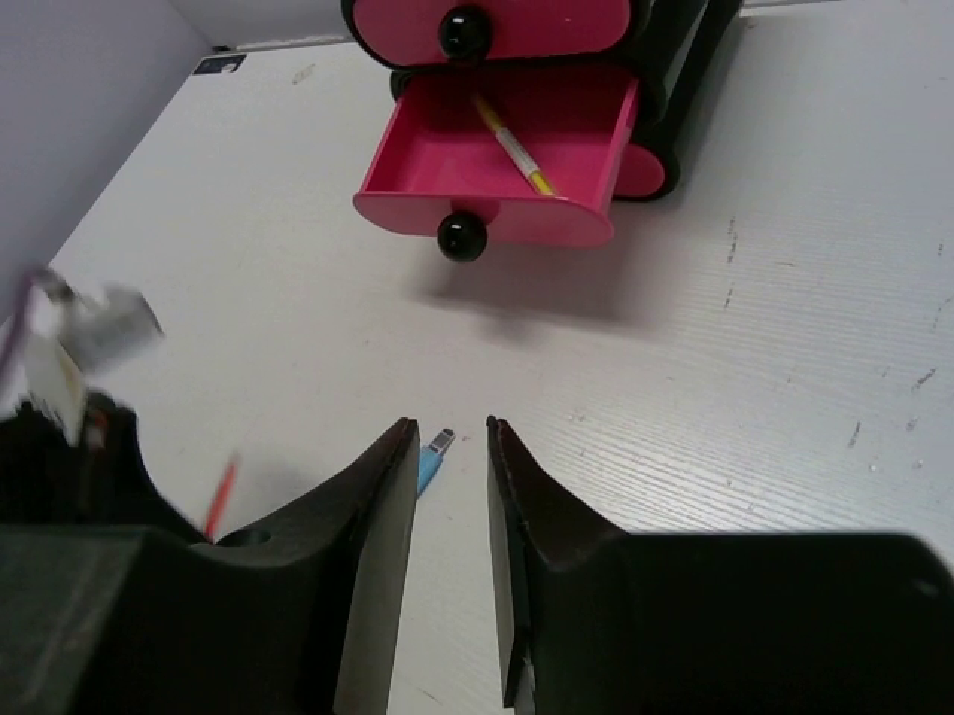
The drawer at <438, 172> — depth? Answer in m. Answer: 0.412 meters
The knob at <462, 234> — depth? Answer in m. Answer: 0.343 meters
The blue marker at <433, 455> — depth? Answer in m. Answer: 0.383 meters
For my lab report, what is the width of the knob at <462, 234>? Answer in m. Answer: 0.029 meters
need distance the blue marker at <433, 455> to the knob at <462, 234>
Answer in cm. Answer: 14.3 centimeters
